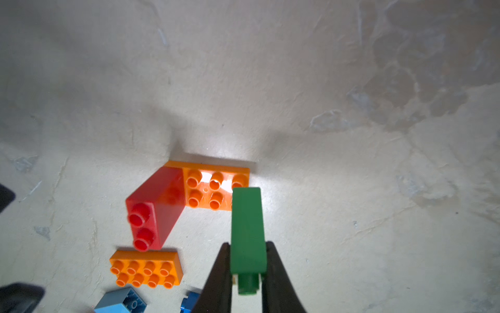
Input: How far does the camera sit from the green brick? I need it in inches. Roughly is fine.
Output: 3
